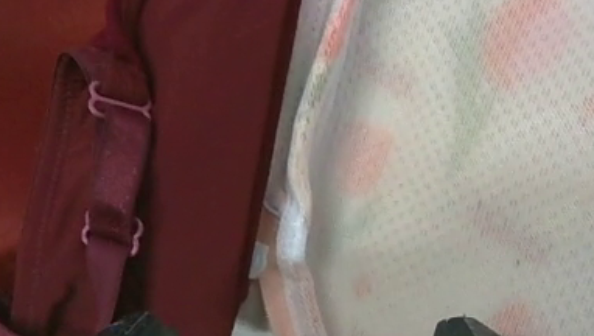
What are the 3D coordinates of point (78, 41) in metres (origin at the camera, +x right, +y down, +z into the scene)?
(-0.061, -0.035, 0.195)

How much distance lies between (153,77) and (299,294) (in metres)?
0.070

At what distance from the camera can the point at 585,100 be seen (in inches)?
6.53

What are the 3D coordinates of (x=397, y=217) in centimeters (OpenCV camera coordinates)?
(2.7, 1.3, 18.1)

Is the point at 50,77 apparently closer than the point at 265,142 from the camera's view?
No

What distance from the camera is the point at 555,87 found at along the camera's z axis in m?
0.169

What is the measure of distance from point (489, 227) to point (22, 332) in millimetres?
127

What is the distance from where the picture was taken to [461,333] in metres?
0.126

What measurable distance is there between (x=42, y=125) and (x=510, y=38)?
0.128 meters

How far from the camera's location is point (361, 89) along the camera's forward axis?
0.192m

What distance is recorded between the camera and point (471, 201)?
0.173 meters

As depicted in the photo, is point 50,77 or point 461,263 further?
point 50,77

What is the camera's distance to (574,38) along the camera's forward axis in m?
0.170

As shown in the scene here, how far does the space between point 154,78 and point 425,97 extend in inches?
2.80

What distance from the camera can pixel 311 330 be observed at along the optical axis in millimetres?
185

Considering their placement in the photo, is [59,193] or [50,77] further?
[50,77]

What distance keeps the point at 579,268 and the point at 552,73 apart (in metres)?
0.049

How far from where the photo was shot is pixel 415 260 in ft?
0.580

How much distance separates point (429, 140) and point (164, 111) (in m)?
0.069

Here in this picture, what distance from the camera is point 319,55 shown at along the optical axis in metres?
0.173

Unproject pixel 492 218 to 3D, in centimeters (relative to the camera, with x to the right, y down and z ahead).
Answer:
(5.0, 1.3, 17.1)
